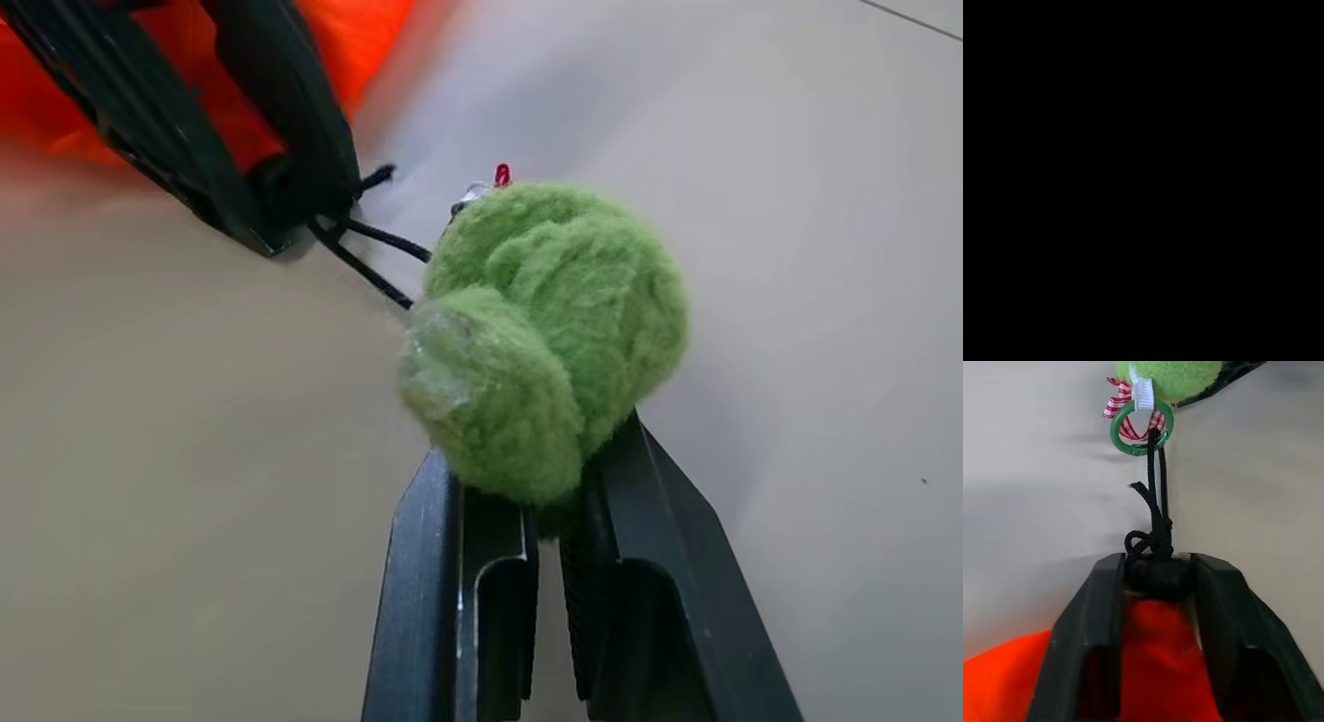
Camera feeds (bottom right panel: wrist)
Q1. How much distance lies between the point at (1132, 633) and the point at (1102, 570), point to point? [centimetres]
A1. 2.3 cm

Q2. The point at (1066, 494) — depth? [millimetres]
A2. 112 mm

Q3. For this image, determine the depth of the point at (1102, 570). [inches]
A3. 3.2 in

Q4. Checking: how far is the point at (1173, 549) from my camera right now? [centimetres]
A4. 10.1 cm

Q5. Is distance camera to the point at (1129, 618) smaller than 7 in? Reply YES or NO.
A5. YES

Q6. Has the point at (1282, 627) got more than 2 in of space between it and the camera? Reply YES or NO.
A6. YES

